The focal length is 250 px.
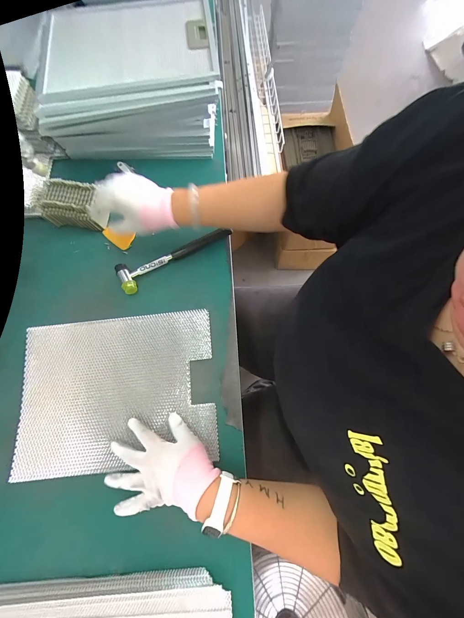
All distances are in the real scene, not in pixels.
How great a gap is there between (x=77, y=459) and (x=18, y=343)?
0.255 metres

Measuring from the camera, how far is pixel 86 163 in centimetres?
60.6

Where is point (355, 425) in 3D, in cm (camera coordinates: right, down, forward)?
(11.7, 11.1, 24.1)

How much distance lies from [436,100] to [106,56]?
58.8 cm

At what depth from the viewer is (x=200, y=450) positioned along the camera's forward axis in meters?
0.363

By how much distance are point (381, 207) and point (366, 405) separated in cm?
18.9

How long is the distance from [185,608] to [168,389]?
0.915 feet

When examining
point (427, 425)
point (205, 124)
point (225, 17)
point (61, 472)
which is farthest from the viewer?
point (225, 17)

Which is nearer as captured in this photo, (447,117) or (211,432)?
(447,117)

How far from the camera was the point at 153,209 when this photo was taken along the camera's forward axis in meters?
0.421

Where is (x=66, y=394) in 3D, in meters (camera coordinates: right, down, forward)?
(-0.289, 0.149, 0.445)

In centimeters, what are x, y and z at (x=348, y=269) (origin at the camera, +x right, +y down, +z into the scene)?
(13.0, -4.5, 28.3)

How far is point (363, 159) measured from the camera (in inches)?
9.75

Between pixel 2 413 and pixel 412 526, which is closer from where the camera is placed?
pixel 412 526

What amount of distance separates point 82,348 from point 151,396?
0.157 meters

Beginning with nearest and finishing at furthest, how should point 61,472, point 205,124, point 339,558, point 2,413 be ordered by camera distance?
point 339,558 → point 61,472 → point 2,413 → point 205,124

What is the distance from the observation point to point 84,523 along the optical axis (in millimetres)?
414

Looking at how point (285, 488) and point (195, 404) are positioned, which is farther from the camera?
point (195, 404)

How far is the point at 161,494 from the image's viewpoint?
362 millimetres

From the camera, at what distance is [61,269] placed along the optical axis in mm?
515

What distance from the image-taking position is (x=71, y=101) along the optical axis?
468 millimetres

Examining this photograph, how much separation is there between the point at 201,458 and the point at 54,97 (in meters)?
0.670

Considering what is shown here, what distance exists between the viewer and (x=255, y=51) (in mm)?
1106
